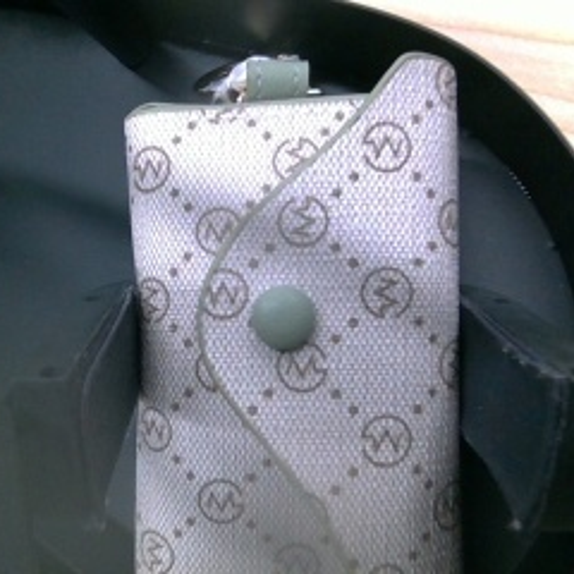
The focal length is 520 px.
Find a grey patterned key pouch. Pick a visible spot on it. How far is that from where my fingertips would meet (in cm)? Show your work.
Where the fingertips would meet: pixel (283, 326), depth ≈ 11.2 cm
Grey patterned key pouch: pixel (295, 190), depth ≈ 8.4 cm
Forward = object depth - fingertip depth = 8.4 - 11.2 = -2.8 cm
Right of the fingertips ≈ 0.0 cm
Down from the fingertips ≈ -2.4 cm
Straight-line distance = √(forward² + right² + down²) = √((-2.8)² + 0.0² + (-2.4)²) = 3.7 cm
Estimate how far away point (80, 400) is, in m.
0.069
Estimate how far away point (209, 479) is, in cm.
8.9
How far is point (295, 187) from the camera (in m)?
0.084
